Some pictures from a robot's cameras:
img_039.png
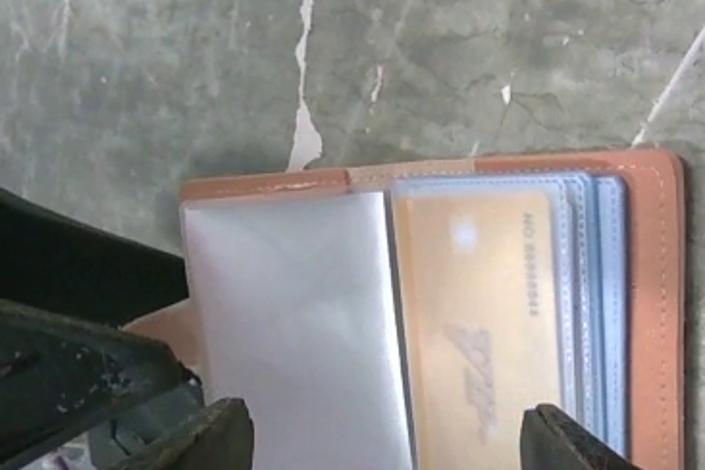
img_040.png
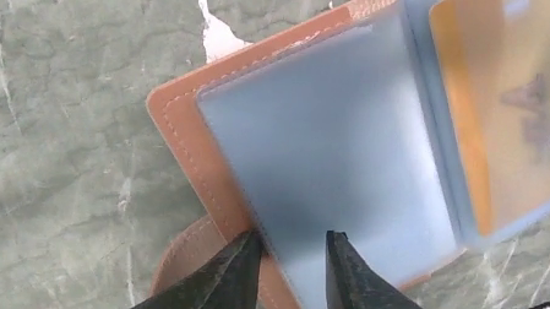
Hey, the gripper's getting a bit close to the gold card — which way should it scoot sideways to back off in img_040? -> Left.
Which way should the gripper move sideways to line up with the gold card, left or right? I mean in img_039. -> Right.
